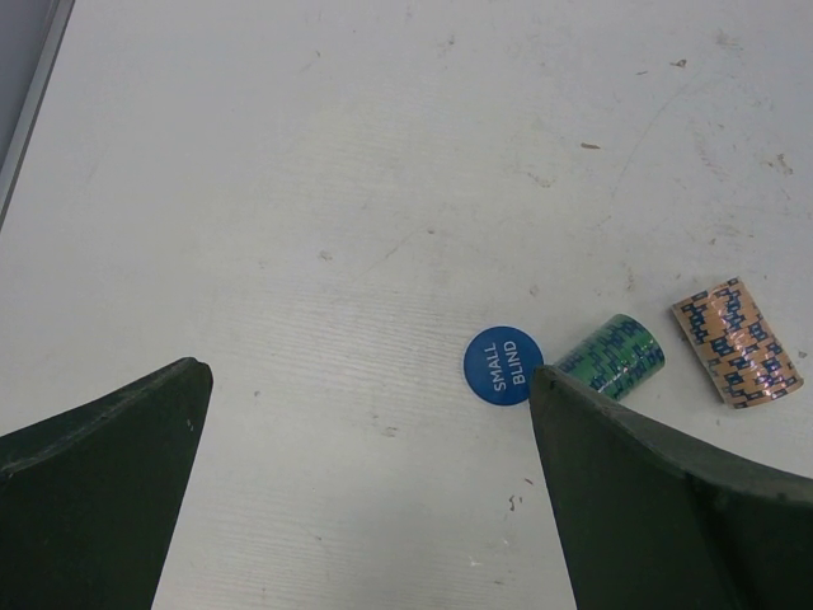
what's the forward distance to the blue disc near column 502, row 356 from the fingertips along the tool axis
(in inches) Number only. 4.5
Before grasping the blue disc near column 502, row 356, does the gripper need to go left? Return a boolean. false
